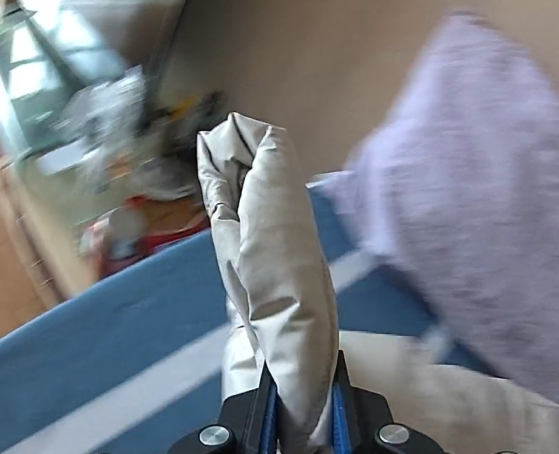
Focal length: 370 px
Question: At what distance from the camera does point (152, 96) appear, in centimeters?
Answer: It's about 70.2 cm away.

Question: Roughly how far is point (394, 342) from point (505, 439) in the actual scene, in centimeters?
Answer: Looks like 14.5 cm.

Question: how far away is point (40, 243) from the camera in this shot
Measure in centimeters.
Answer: The depth is 64.0 cm.

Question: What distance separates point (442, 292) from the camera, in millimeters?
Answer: I'd estimate 370 mm.

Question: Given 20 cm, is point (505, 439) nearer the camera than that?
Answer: No.

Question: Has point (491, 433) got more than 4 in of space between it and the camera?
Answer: Yes.

